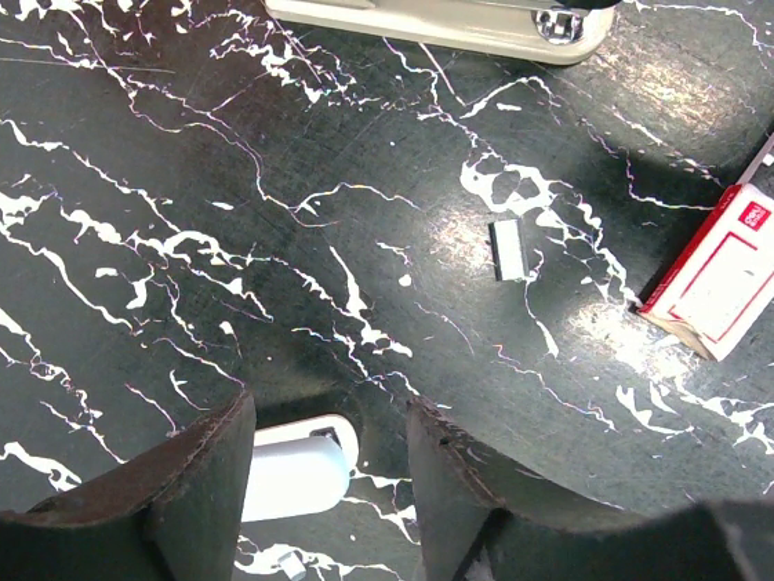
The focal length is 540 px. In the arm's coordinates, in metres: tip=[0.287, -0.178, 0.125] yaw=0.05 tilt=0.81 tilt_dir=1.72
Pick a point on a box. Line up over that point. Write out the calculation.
Box: pixel (716, 289)
Spot straight below the gripper: (354, 361)
Error right in the image ≈ 0.159 m
Error up in the image ≈ 0.037 m
Image right, in the arm's axes = (cos(yaw), sin(yaw)) = (cos(0.05), sin(0.05)) = (0.999, 0.050)
Image up, in the arm's axes = (-sin(yaw), cos(yaw)) = (-0.050, 0.999)
Move = error right · image right + error up · image up = 0.159 · (0.999, 0.050) + 0.037 · (-0.050, 0.999) = (0.157, 0.045) m
Goal = tip + move = (0.287, -0.178) + (0.157, 0.045) = (0.444, -0.133) m
Length of the move = √(0.157² + 0.045²) = 0.163 m
Lined up already (within 0.02 m)? 0.163 ≥ 0.02, so no
